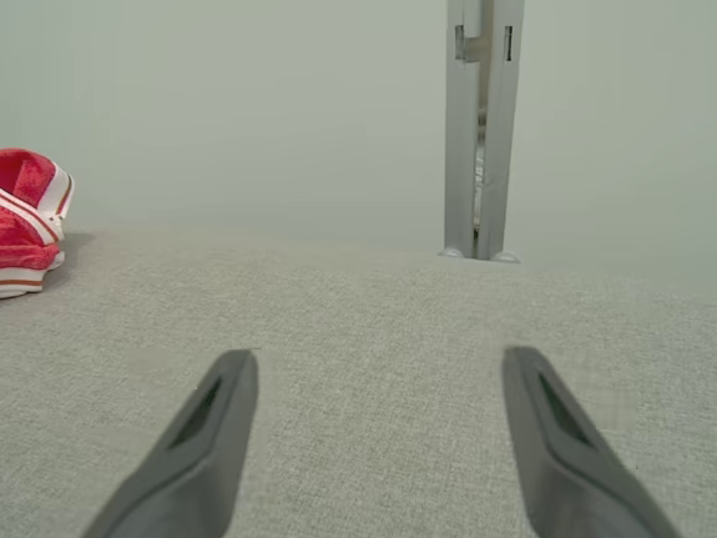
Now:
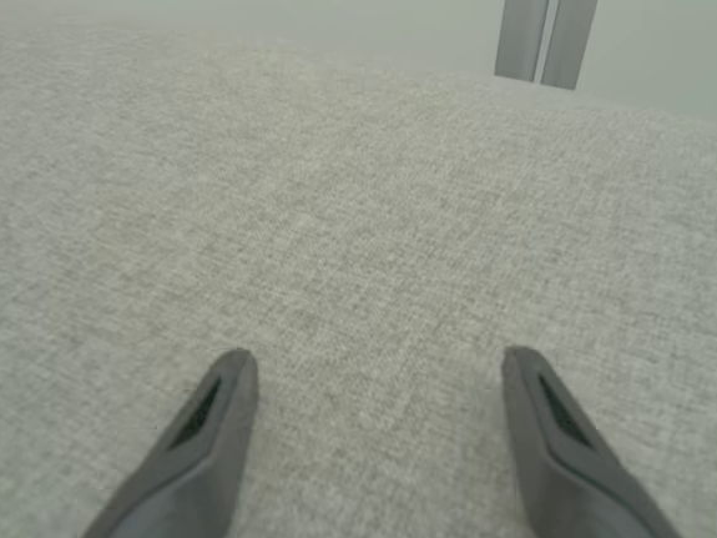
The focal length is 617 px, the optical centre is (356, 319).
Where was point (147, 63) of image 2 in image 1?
[261, 294]
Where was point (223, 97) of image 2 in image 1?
[316, 313]
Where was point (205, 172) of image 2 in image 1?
[329, 359]
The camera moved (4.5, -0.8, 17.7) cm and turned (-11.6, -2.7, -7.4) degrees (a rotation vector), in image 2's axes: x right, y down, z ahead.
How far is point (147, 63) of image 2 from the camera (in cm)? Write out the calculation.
In image 1: (261, 294)
Lens distortion: small
Without the rotation = (261, 294) rotated by (11.6, 2.7, 7.4) degrees = (300, 156)
Parallax in x = 300 − 147 = 153 px
Pixels from centre = 300 − 356 = -56 px
Depth = (focal length × move right − pixels from centre × move ahead) / parallax = (617 × 4.5 − (-56) × 17.7) / 153 = (2776.5 − (-991.2)) / 153 = 3767.7 / 153 = 24.6 cm
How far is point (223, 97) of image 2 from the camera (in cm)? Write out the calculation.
In image 1: (316, 313)
Lens distortion: small
Without the rotation = (316, 313) rotated by (11.6, 2.7, 7.4) degrees = (354, 183)
Parallax in x = 354 − 223 = 131 px
Pixels from centre = 354 − 356 = -2 px
Depth = (focal length × move right − pixels from centre × move ahead) / parallax = (617 × 4.5 − (-2) × 17.7) / 131 = (2776.5 − (-35.4)) / 131 = 2811.9 / 131 = 21.5 cm
